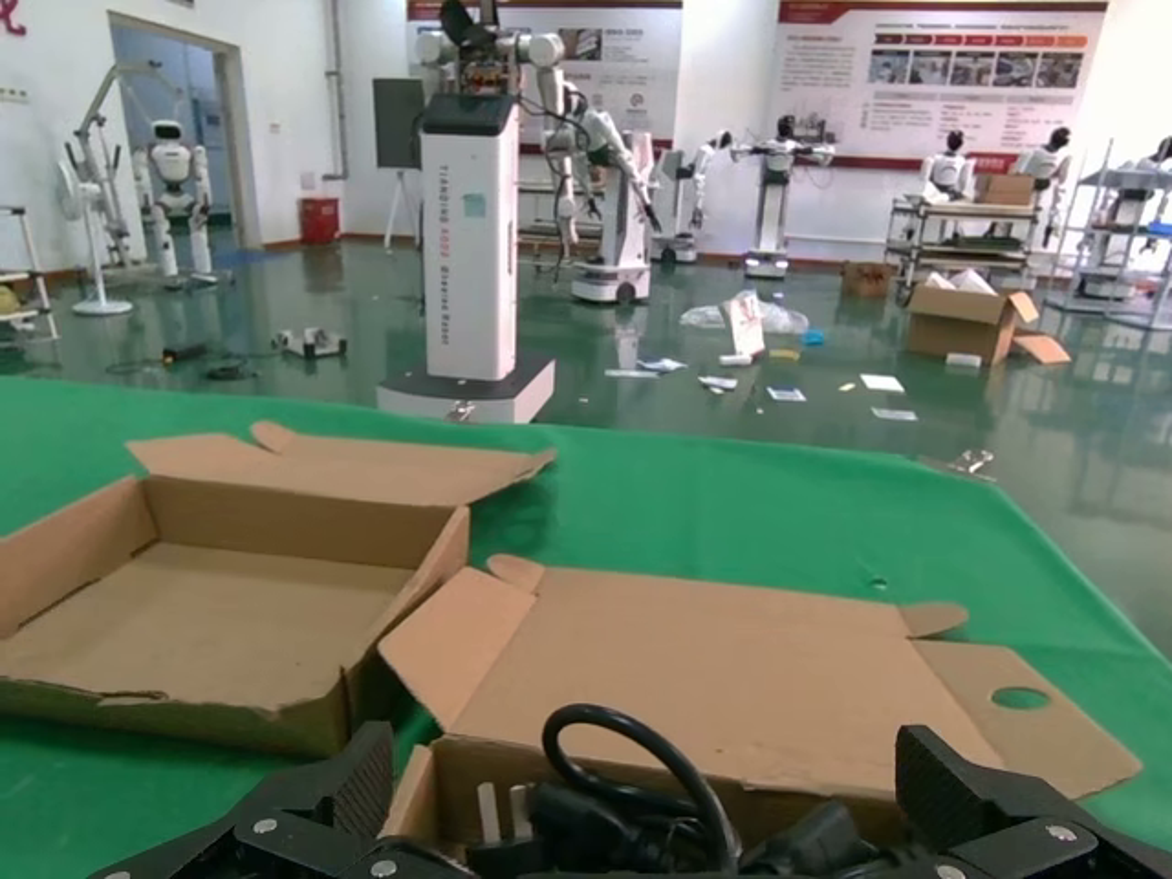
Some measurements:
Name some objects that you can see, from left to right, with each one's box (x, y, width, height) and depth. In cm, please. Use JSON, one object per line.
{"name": "open cardboard box", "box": [0, 423, 553, 331], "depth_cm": 46.9}
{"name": "metal cart", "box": [0, 205, 59, 143], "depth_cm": 436.7}
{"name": "white fan", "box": [57, 161, 77, 156], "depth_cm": 495.6}
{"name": "white humanoid robot", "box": [134, 121, 82, 165], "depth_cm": 535.3}
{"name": "red bin", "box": [298, 198, 43, 47], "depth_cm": 702.7}
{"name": "white humanoid robot", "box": [377, 0, 187, 423], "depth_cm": 269.1}
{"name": "open cardboard box", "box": [379, 557, 760, 289], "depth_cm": 35.1}
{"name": "wall poster", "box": [407, 0, 276, 145], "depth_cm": 646.3}
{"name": "white humanoid robot", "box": [544, 82, 115, 222], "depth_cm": 583.6}
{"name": "white humanoid robot", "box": [652, 130, 80, 136], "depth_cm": 669.3}
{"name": "clear plastic bag", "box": [679, 291, 130, 44], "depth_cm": 498.4}
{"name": "white humanoid robot", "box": [731, 115, 104, 165], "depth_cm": 655.5}
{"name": "wall poster", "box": [773, 0, 335, 170], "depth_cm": 611.6}
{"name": "metal cart", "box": [886, 198, 152, 106], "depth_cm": 566.0}
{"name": "open cardboard box", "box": [905, 284, 164, 82], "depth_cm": 445.5}
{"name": "white humanoid robot", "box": [921, 130, 55, 71], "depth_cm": 562.7}
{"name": "white humanoid robot", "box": [1013, 126, 58, 121], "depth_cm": 534.0}
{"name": "metal cart", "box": [1046, 145, 126, 185], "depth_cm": 528.7}

